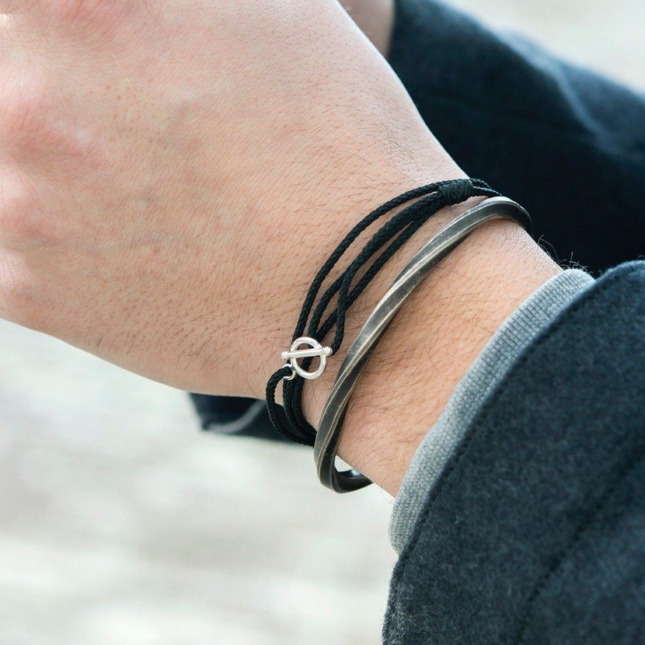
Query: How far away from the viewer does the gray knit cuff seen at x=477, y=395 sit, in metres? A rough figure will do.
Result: 0.29 metres.
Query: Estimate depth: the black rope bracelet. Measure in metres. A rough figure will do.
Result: 0.30 metres.
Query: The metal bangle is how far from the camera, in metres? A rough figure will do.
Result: 0.29 metres.
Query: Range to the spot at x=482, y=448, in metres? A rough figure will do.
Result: 0.28 metres.
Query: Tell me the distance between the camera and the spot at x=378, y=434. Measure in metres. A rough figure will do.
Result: 0.30 metres.
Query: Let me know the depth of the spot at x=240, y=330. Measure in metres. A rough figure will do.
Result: 0.31 metres.
